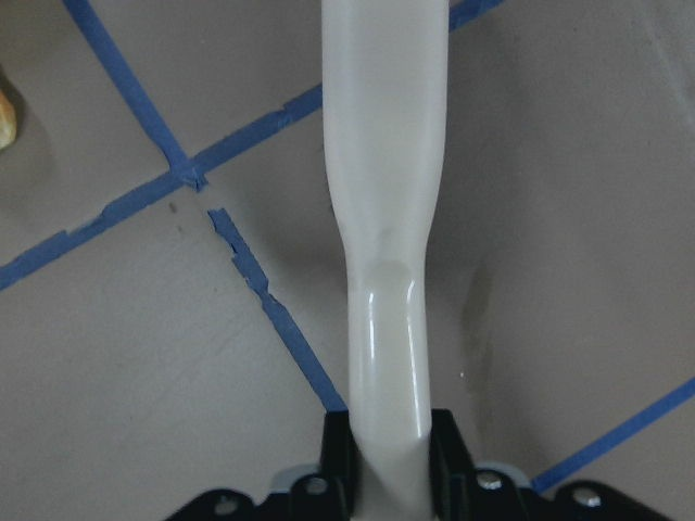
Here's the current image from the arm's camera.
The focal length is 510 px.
Given point [35, 227] and point [616, 263], the farther one from the lens is point [616, 263].
Point [290, 23] is at a depth of 23.6 cm.
In this image, point [103, 406] is behind point [350, 371] by roughly 9.2 cm.
The distance from point [212, 272] to point [453, 218] is 12.4 cm.
Point [453, 218] has a depth from the camera of 25.9 cm.
The depth of point [212, 272] is 24.6 cm.
